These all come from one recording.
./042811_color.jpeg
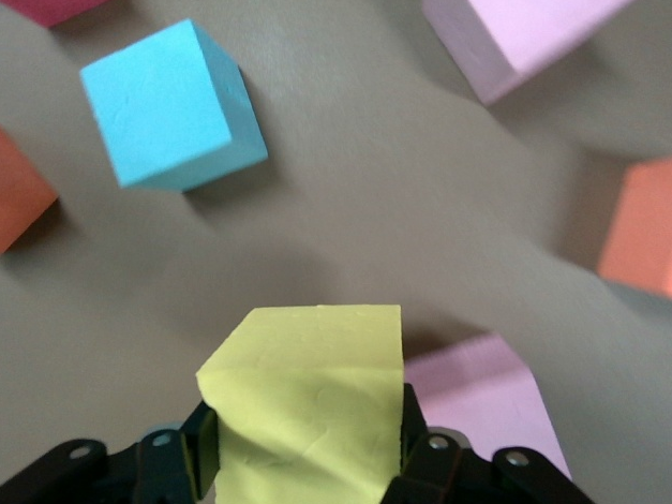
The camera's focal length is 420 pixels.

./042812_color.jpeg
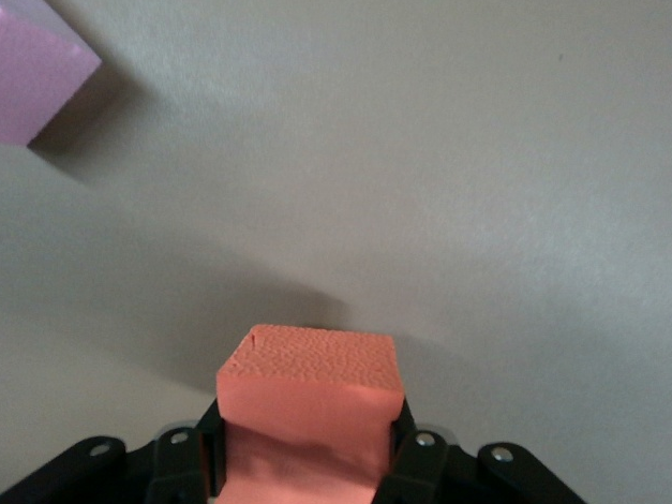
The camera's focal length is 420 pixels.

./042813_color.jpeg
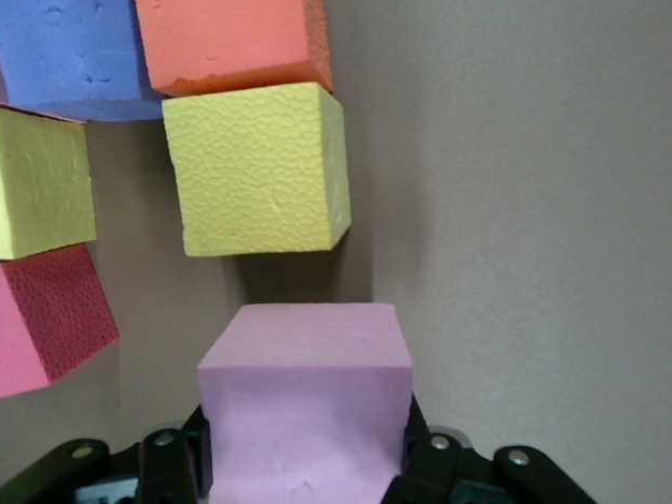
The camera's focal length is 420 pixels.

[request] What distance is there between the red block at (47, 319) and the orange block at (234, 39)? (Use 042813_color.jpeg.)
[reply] Straight line: 6.2 inches.
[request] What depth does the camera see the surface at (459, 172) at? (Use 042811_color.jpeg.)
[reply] 9.2 inches from the camera.
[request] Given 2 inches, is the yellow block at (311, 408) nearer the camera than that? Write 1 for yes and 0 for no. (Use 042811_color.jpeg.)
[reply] 0
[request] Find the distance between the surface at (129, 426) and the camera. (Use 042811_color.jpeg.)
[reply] Maybe 11.0 inches.
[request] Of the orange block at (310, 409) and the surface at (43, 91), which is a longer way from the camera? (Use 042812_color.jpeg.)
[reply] The surface at (43, 91) sits farther back.
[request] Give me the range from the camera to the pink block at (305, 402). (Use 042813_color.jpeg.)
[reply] Its depth is about 4.8 inches.
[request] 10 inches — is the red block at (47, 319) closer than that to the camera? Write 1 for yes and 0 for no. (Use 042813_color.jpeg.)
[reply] 1
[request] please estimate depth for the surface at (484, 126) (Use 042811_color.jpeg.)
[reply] Approximately 9.1 inches.
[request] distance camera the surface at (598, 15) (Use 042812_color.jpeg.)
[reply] The depth is 7.5 inches.
